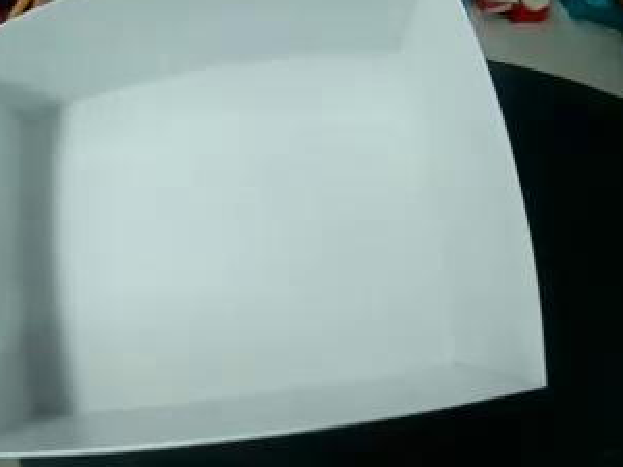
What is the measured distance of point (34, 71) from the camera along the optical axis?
301mm

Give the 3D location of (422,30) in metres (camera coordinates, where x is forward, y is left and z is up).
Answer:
(0.313, -0.085, 0.164)

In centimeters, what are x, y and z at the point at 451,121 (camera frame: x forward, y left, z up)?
(29.1, -9.6, 8.1)

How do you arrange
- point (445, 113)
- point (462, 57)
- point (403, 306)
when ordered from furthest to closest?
1. point (403, 306)
2. point (445, 113)
3. point (462, 57)

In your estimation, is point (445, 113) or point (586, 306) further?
point (586, 306)

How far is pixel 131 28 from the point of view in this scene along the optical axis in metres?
0.293

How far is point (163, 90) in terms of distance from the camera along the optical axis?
36.9 cm

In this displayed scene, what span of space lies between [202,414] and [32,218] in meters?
0.240

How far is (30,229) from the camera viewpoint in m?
0.342

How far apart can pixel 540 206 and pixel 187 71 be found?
0.339 metres

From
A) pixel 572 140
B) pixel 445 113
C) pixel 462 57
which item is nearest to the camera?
pixel 462 57

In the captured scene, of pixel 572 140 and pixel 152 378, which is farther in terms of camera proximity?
pixel 572 140

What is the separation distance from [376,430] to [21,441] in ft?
0.890

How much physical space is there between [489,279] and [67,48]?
35.3cm

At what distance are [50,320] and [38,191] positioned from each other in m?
0.120

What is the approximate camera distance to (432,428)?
32.3cm

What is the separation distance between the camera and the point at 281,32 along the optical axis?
0.342 m

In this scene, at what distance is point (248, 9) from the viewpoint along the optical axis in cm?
30.4

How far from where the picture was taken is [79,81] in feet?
1.114

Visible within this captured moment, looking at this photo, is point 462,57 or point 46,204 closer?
point 462,57

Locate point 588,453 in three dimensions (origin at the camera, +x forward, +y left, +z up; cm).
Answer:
(32.1, -27.2, -19.4)

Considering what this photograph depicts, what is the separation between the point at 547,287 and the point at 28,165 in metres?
0.490

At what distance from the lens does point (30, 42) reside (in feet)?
0.875
